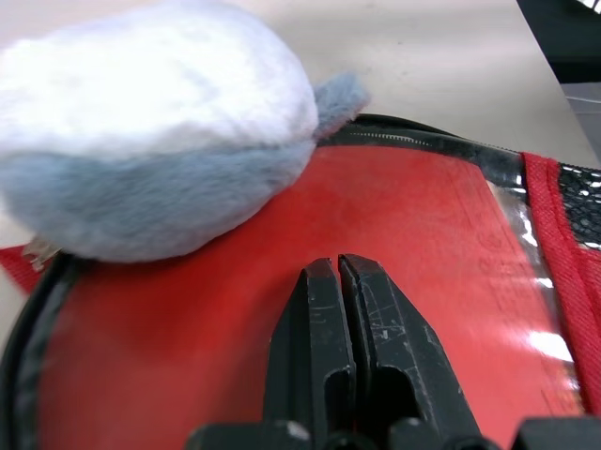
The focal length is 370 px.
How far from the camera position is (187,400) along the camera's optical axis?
0.09 meters

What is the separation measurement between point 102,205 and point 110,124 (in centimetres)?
1.8

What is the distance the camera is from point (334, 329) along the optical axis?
0.07m

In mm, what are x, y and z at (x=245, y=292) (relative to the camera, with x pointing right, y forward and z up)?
(-15, 102, -18)

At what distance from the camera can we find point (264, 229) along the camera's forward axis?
4.62 inches

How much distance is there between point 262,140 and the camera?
9.2cm

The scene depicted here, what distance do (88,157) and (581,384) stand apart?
0.13m

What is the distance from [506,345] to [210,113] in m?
0.10

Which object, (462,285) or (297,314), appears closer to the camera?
(297,314)

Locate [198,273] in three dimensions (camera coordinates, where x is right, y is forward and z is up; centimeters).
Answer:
(-2.9, 10.6, -1.3)

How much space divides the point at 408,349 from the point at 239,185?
2.18 inches

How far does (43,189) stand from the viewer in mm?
77

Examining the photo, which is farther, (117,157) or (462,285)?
(462,285)

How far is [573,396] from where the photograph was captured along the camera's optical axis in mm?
91

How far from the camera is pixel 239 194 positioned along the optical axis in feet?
0.31

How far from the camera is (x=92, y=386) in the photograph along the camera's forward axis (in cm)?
9.1

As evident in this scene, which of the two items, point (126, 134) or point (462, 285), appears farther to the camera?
point (462, 285)

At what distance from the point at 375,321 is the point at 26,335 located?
98 mm

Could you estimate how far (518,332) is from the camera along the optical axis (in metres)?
0.10

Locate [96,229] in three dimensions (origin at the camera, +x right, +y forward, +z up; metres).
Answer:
(-0.048, 0.087, 0.000)

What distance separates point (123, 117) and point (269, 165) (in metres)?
0.04
